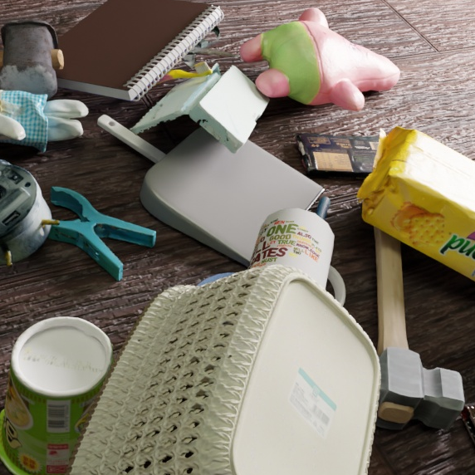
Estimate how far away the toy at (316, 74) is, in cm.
102.3
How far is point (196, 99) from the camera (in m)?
0.850
